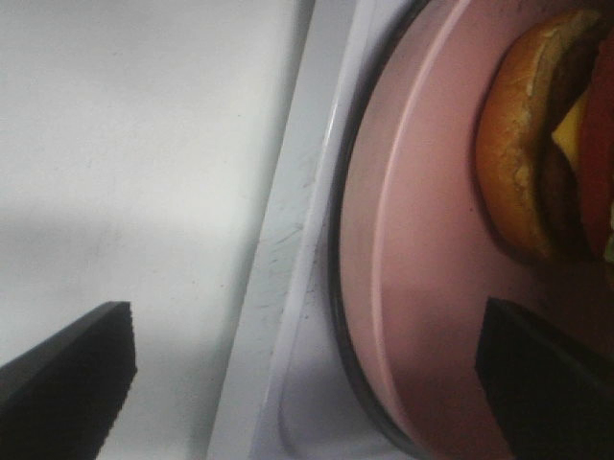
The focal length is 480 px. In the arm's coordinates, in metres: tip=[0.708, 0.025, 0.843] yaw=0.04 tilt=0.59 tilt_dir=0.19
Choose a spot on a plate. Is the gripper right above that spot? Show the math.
Plate: pixel (423, 258)
Spot straight below the gripper: (180, 238)
Error right in the image ≈ 0.084 m
Error up in the image ≈ -0.009 m
Image right, in the arm's axes = (cos(yaw), sin(yaw)) = (cos(0.04), sin(0.04)) = (0.999, 0.040)
Image up, in the arm's axes = (-sin(yaw), cos(yaw)) = (-0.040, 0.999)
Move = error right × image right + error up × image up = 0.084 × (0.999, 0.040) + (-0.009) × (-0.040, 0.999) = (0.084, -0.006) m
Goal = tip + move = (0.708, 0.025) + (0.084, -0.006) = (0.792, 0.019) m
Distance to move = √(0.084² + (-0.006)²) = 0.084 m
Lined up (within 0.02 m)? 0.084 ≥ 0.02, so no
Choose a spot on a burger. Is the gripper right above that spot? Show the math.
Burger: pixel (544, 139)
Spot straight below the gripper: (180, 238)
Error right in the image ≈ 0.113 m
Error up in the image ≈ 0.041 m
Image right, in the arm's axes = (cos(yaw), sin(yaw)) = (cos(0.04), sin(0.04)) = (0.999, 0.040)
Image up, in the arm's axes = (-sin(yaw), cos(yaw)) = (-0.040, 0.999)
Move = error right × image right + error up × image up = 0.113 × (0.999, 0.040) + 0.041 × (-0.040, 0.999) = (0.111, 0.045) m
Goal = tip + move = (0.708, 0.025) + (0.111, 0.045) = (0.819, 0.070) m
Distance to move = √(0.111² + 0.045²) = 0.120 m
Lined up (within 0.02 m)? 0.120 ≥ 0.02, so no
